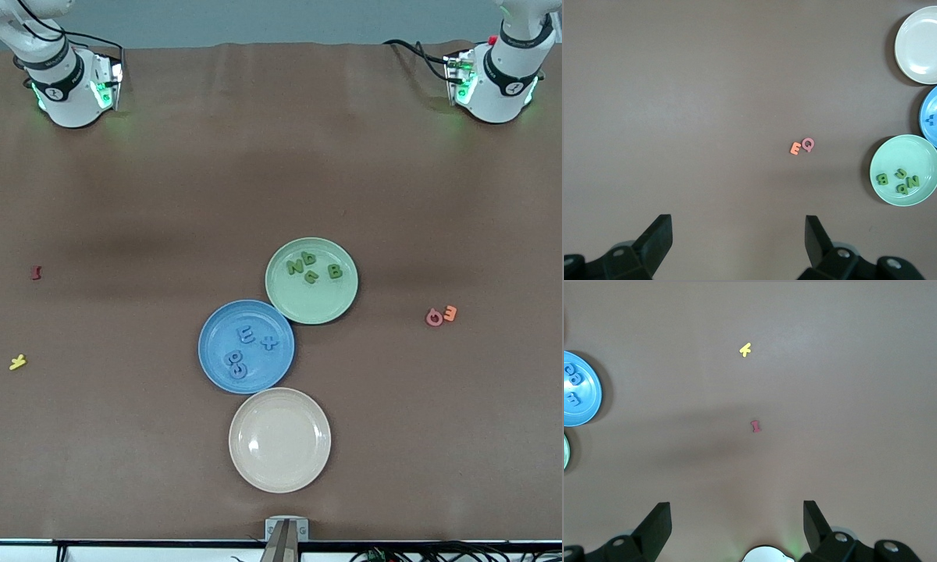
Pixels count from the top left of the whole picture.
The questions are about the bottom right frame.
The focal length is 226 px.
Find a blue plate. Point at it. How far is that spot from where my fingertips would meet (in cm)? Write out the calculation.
Where the fingertips would meet: pixel (736, 505), depth ≈ 16.4 cm
Blue plate: pixel (587, 406), depth ≈ 61.4 cm
Forward = object depth − fingertip depth = 61.4 − 16.4 = 45.0 cm
Right of the fingertips ≈ -44.1 cm
Down from the fingertips ≈ -10.3 cm
Distance = √(forward² + right² + down²) = √(45.0² + (-44.1)² + (-10.3)²) = 63.8 cm
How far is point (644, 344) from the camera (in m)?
0.580
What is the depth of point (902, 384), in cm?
59.6
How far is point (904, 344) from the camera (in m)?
0.572
